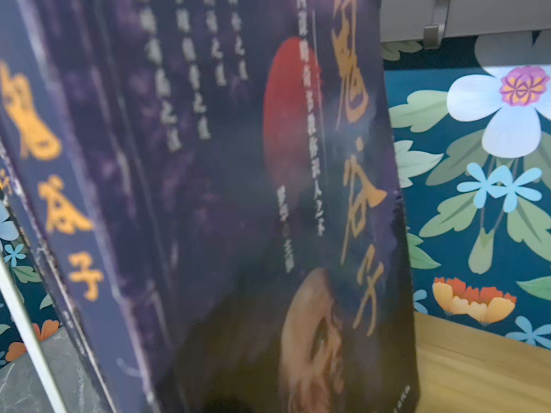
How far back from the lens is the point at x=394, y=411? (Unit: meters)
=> 0.171 meters.
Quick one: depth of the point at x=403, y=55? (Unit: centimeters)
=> 31.4 centimeters.
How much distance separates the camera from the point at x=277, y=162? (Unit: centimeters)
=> 9.3 centimeters.
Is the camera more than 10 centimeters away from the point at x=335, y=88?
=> Yes.
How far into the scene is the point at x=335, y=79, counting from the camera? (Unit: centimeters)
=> 12.1 centimeters.
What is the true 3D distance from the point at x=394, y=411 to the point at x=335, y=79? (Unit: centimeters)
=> 14.1 centimeters.
